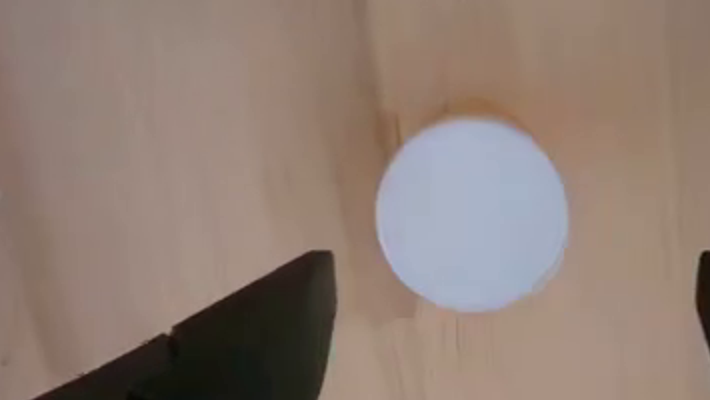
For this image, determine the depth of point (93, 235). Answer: 246 mm
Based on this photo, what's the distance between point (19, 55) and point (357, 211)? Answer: 123 mm
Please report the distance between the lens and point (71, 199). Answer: 244 mm
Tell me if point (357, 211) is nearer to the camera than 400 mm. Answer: yes
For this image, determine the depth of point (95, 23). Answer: 225 mm
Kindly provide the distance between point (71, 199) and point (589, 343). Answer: 187 mm
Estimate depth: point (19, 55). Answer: 233 mm
